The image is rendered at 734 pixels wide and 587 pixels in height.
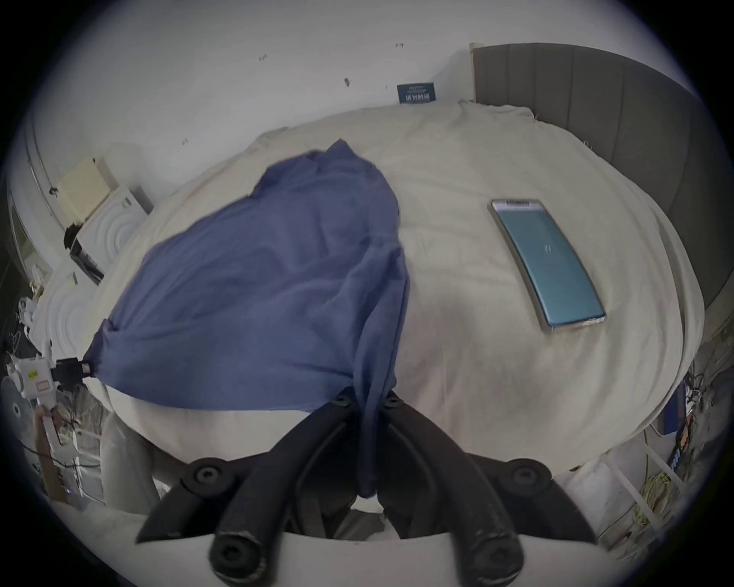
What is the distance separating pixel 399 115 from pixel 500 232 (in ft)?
1.994

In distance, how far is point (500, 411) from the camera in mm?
109

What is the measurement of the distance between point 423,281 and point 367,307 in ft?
0.197

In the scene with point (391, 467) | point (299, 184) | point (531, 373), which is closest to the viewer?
point (391, 467)

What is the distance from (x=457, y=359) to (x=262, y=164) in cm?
65.2

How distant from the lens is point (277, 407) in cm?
13.1

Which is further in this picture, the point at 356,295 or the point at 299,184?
the point at 299,184

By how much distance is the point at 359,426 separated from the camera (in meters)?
0.084

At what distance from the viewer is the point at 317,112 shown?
31.02 inches

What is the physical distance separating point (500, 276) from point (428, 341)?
87mm

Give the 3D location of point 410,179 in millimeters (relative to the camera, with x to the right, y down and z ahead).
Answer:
(60, -158, 269)

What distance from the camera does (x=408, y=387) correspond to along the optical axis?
0.440 feet

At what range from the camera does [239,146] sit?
0.867m

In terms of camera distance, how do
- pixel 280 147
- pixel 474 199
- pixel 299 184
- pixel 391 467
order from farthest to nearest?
pixel 280 147
pixel 299 184
pixel 474 199
pixel 391 467

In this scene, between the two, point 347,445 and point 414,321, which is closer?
point 347,445

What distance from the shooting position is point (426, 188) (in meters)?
0.251

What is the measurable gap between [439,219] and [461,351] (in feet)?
0.472

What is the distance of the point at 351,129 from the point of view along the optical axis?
0.509 m

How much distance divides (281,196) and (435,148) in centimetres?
27.2

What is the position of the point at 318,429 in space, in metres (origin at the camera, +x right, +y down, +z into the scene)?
(-0.017, 0.049, 0.068)

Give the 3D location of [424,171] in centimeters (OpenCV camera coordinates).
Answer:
(8.3, -17.6, 27.5)

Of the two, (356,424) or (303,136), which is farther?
(303,136)

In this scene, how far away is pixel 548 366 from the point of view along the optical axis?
11.6 cm
